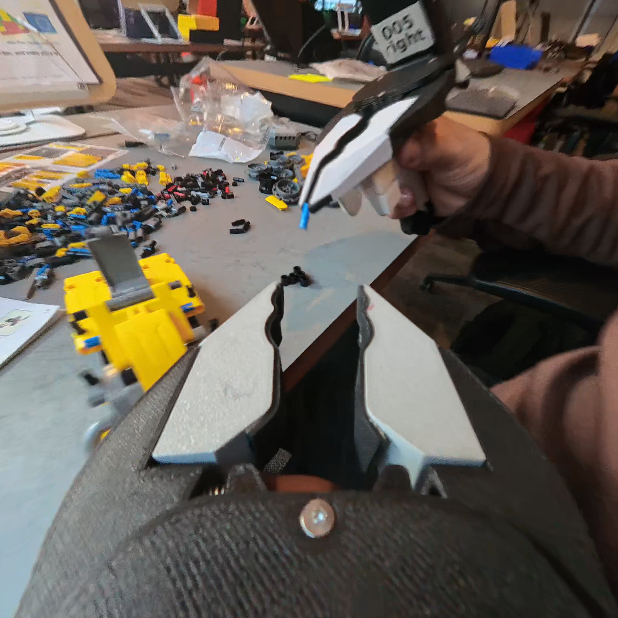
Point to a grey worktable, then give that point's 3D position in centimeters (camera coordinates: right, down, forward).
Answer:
[237,252], at (-7.3, -5.7, 30.5)

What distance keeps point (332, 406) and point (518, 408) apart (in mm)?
144

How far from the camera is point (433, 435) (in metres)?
0.065

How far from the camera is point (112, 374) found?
6.05 inches

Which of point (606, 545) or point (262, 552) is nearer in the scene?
point (262, 552)

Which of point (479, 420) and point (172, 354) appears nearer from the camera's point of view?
point (479, 420)

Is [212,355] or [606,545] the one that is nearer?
[212,355]

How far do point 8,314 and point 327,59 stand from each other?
3.713 feet

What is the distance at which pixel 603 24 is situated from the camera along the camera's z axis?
14.623 feet

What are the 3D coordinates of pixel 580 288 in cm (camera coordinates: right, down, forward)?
(26.5, -1.9, 27.3)

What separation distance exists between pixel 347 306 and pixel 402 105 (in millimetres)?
149

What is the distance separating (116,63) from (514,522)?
7.317 ft

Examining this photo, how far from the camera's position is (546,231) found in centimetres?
26.5

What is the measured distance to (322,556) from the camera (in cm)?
4.5

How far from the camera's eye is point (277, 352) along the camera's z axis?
0.312ft

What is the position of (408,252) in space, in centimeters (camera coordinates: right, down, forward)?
(11.8, -6.5, 34.1)

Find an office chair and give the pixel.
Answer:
[520, 290]

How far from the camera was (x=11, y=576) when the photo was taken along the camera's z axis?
0.405ft

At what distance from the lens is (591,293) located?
0.268 meters
